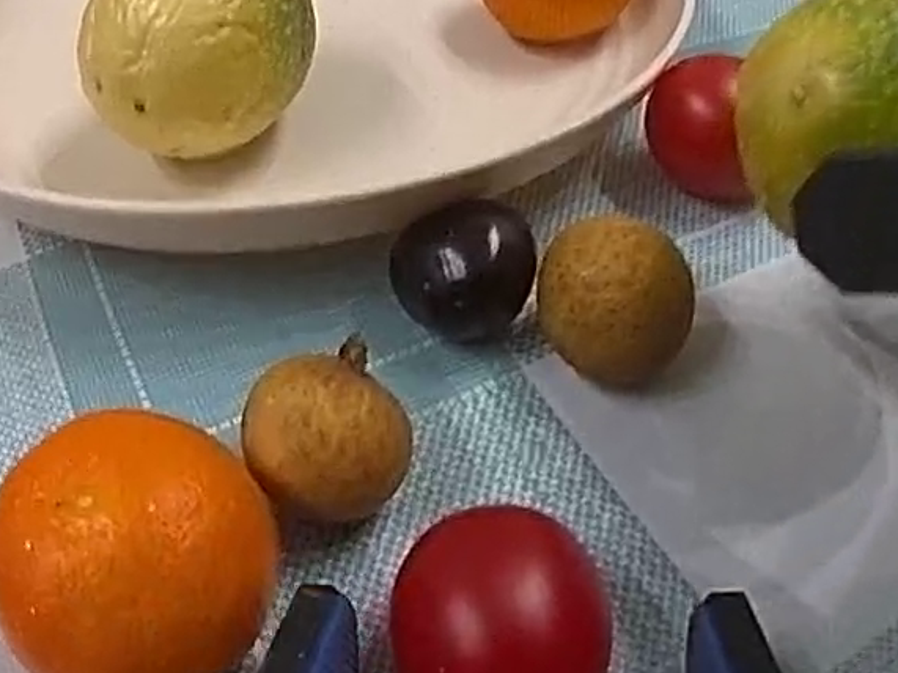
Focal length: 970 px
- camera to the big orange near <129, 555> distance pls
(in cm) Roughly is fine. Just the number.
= 13
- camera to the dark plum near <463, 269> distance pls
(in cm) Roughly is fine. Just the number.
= 19
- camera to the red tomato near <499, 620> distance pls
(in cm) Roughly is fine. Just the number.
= 13
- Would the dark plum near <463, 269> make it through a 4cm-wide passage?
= Yes
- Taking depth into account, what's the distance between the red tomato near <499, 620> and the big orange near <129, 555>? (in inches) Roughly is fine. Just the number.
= 2
